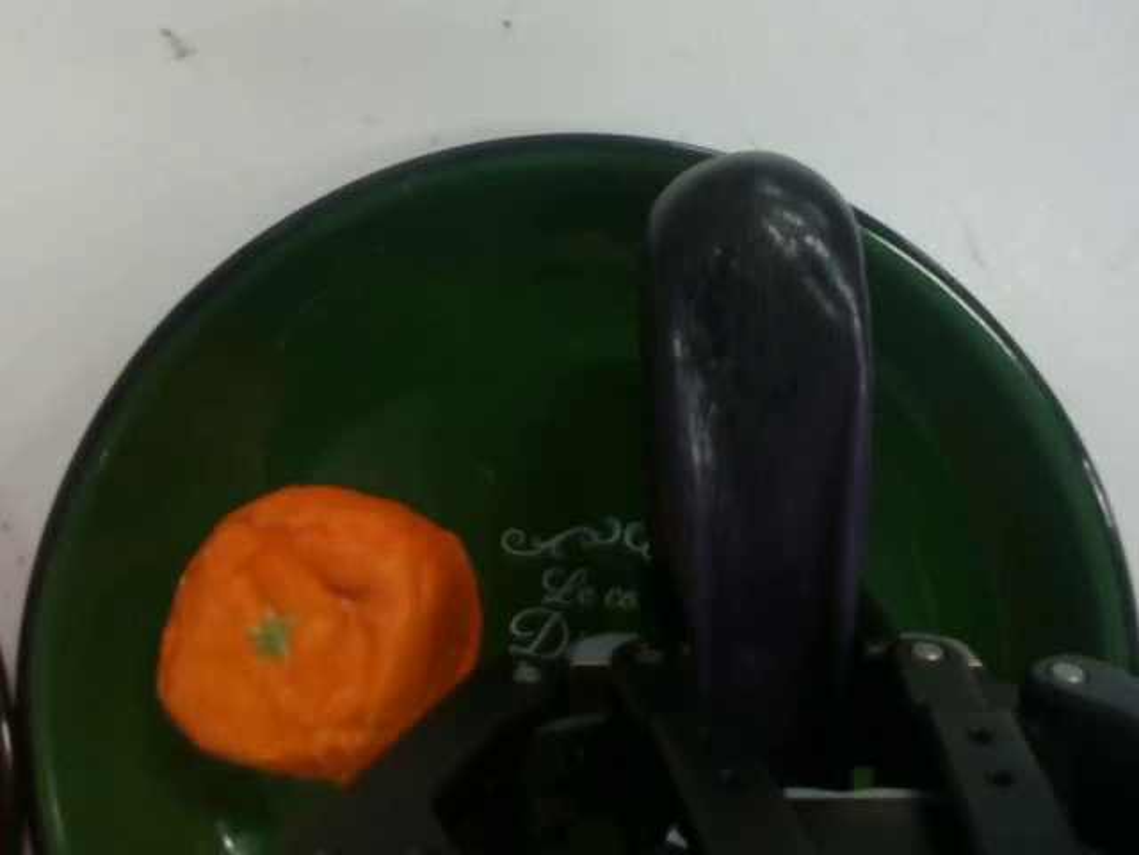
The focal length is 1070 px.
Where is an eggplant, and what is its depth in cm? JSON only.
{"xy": [764, 428], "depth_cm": 14.8}
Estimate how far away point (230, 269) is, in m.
0.233
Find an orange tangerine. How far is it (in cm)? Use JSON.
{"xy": [323, 627], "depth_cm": 20.4}
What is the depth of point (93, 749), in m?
0.226
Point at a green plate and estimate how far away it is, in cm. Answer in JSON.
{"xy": [356, 323], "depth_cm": 25.0}
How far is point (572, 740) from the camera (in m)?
0.131
